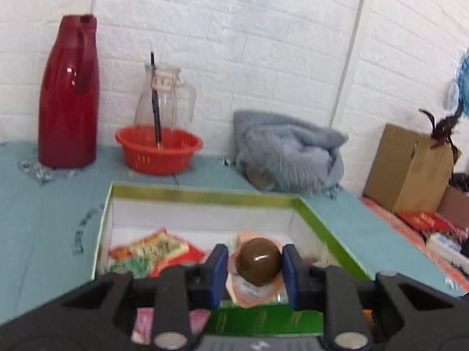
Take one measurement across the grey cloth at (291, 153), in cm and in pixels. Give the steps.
Actual span ≈ 26.1 cm
Edges: (236, 147), (342, 160)
Span in pixels = √((342 − 236)² + (160 − 147)²) = 107 px
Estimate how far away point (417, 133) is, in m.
0.812
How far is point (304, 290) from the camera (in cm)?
9.6
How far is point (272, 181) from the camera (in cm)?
61.5
